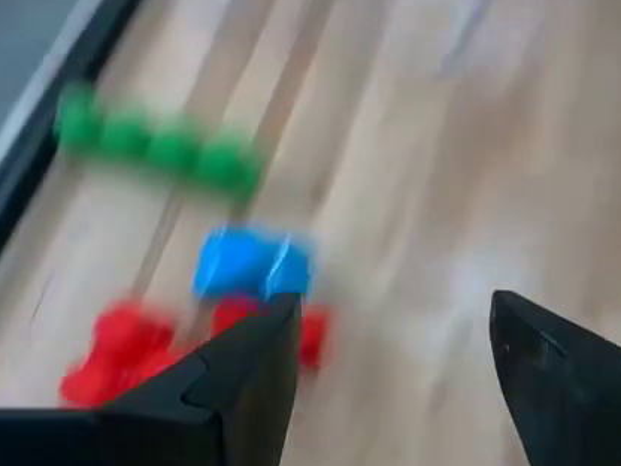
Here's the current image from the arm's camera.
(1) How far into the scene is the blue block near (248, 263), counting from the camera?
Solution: Close to 24.4cm.
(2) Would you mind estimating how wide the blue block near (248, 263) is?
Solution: Somewhere near 3.7cm.
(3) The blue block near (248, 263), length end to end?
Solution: Roughly 6.0cm.
